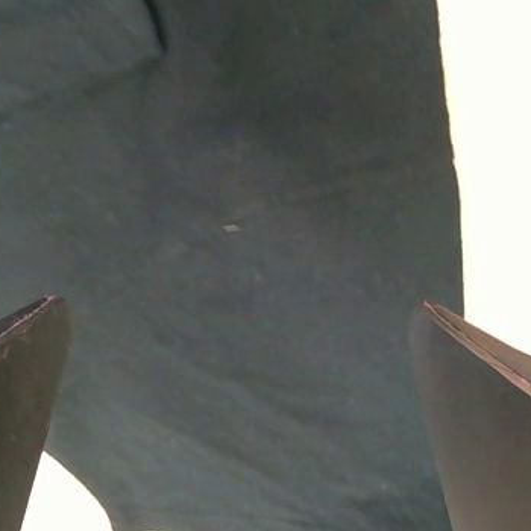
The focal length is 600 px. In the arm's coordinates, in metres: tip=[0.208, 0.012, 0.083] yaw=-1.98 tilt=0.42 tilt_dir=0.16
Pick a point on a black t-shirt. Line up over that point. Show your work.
Black t-shirt: pixel (164, 119)
Going straight down, the gripper lands at: (286, 190)
Gap right in the image ≈ -0.044 m
Gap up in the image ≈ 0.023 m
Image right, in the arm's axes = (cos(yaw), sin(yaw)) = (cos(-1.98), sin(-1.98)) = (-0.398, -0.917)
Image up, in the arm's axes = (-sin(yaw), cos(yaw)) = (0.917, -0.398)
Move = gap right × image right + gap up × image up = -0.044 × (-0.398, -0.917) + 0.023 × (0.917, -0.398) = (0.039, 0.031) m
Goal = tip + move = (0.208, 0.012) + (0.039, 0.031) = (0.247, 0.043) m
Length of the move = √(0.039² + 0.031²) = 0.050 m
Lined up to begin with (within 0.02 m)? 0.050 ≥ 0.02, so no
